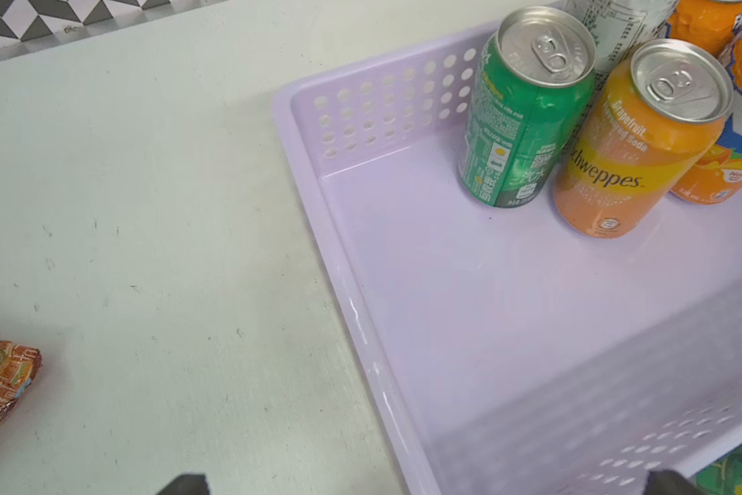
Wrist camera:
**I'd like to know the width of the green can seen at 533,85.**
6.0cm

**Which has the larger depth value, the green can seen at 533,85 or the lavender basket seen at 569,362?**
the lavender basket

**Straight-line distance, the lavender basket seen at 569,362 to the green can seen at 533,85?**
16.4cm

